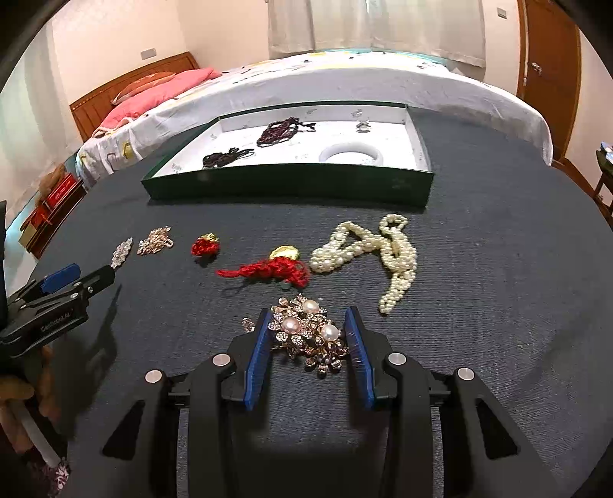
Please report the distance between the lens and the brooch at pixel 308,337. [centimeters]

12

Please report the distance between the lens and the spot at pixel 147,89. [centimeters]

88

Please report the distance between the lens and the spot at pixel 424,75. [centimeters]

34

Please report the distance between the lens and the dark worktop at pixel 498,306. [centimeters]

11

Please report the distance between the lens and the spot at pixel 289,371. [centimeters]

12

Please report the distance between the lens and the spot at pixel 211,226. [centimeters]

20

Which is nearest the camera out of the spot at pixel 442,98 and the spot at pixel 254,320?

spot at pixel 254,320

What is the distance between the brooch at pixel 308,337 and the dark worktop at pixel 498,306, measured point to point, in centimeters?

12

